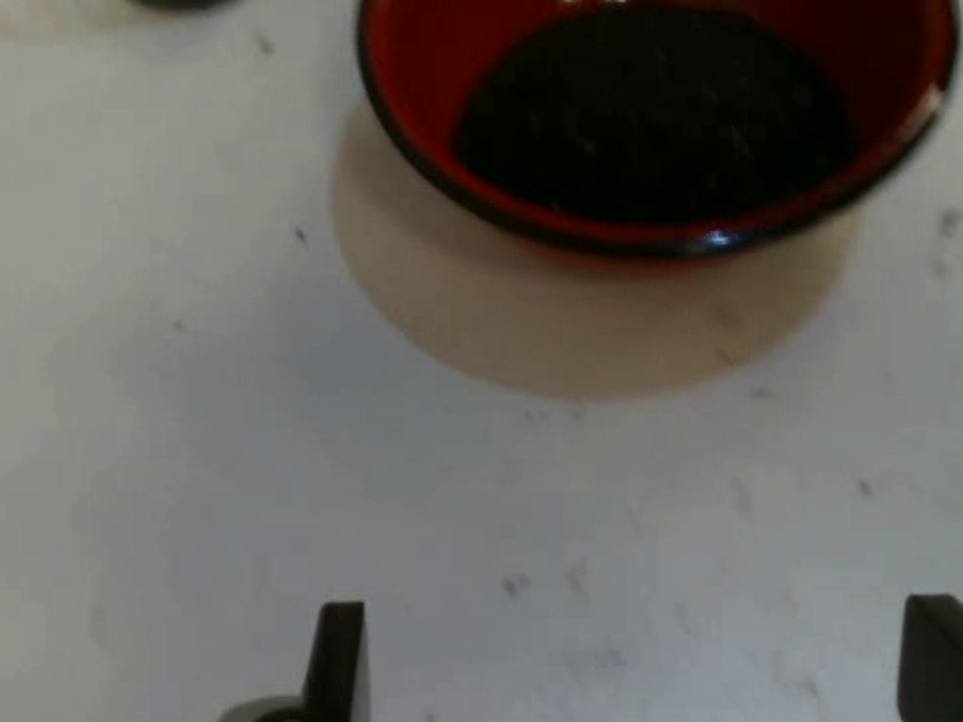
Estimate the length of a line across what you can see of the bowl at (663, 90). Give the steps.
Real size ≈ 14.3 cm
Opposite edges: (371, 104), (944, 104)
Size in the image = 944 − 371 = 573 px
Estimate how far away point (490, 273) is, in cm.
35.6
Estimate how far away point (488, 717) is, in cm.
29.7
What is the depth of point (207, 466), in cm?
33.7
